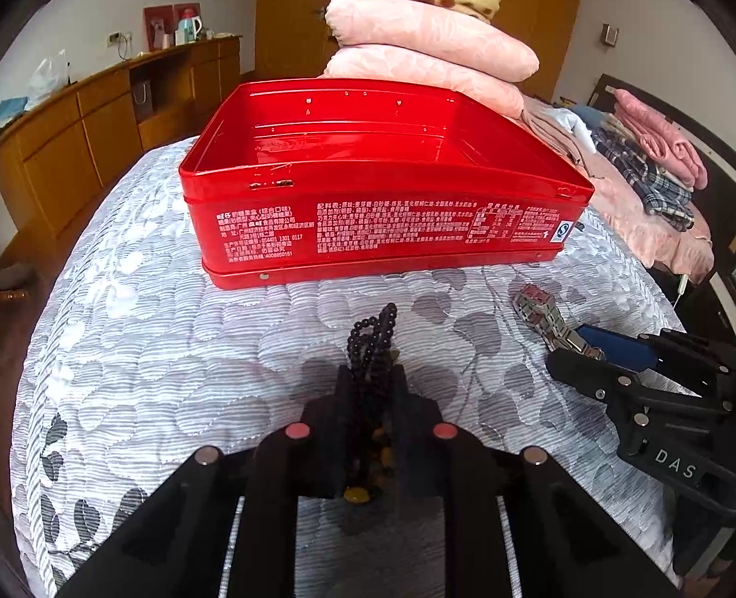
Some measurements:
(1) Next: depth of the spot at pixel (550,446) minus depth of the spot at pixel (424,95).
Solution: -17 cm
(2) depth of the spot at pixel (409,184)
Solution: 12 cm
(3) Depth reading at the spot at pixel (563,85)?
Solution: 208 cm
